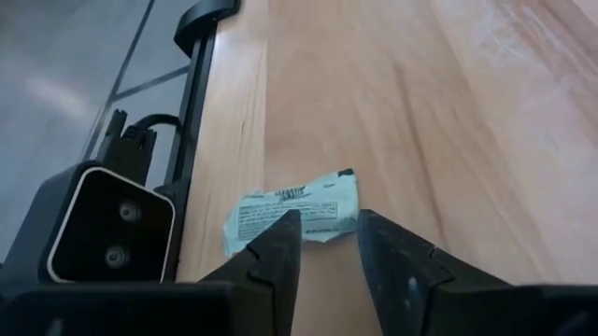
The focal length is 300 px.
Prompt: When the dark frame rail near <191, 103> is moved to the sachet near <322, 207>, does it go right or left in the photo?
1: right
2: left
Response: 1

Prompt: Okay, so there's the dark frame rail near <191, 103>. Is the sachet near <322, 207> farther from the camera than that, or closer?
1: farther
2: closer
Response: 2

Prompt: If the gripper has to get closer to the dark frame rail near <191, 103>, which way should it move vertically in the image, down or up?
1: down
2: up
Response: 2

